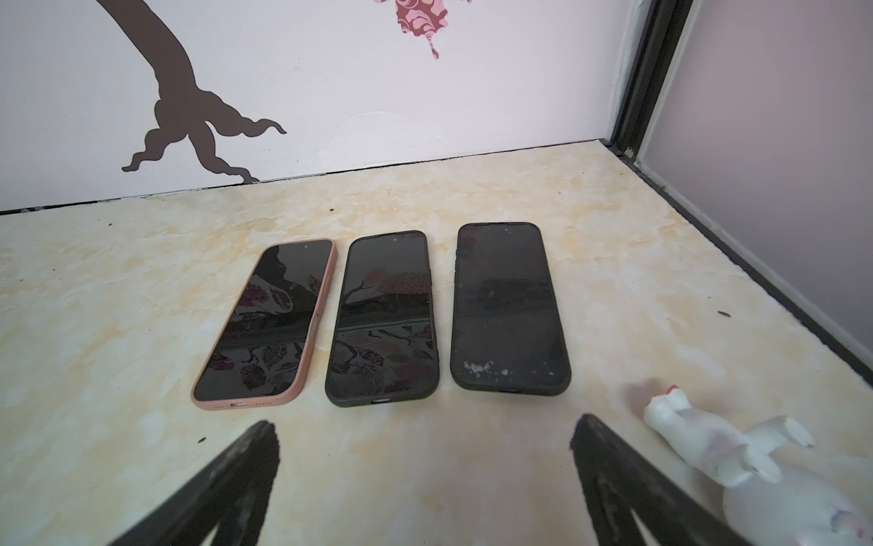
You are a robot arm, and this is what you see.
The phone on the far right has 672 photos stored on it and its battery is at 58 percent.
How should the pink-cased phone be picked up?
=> Grip it gently by its side edges and avoid pressing on the screen.
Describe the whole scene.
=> Three phones with dark screens lie in a row on a cream, marble-patterned surface, the left one in a pink case. Behind them is a white wall with a brown tree-like design and a bit of pink pattern, and a pale panel stands on the right. A white figurine lies at the lower right, and two dark gripper fingers reach in from the bottom.
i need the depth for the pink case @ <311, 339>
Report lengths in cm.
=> Estimated at 22.3 cm.
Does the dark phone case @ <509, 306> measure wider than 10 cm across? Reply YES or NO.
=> NO.
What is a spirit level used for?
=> A spirit level is used to check whether a surface is perfectly horizontal or vertical.
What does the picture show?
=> Three phones lie side by side on a cream marbled surface, with a white figurine at the lower right and two dark gripper fingers at the bottom edge.
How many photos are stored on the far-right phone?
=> The far-right phone has 672 photos stored on it.
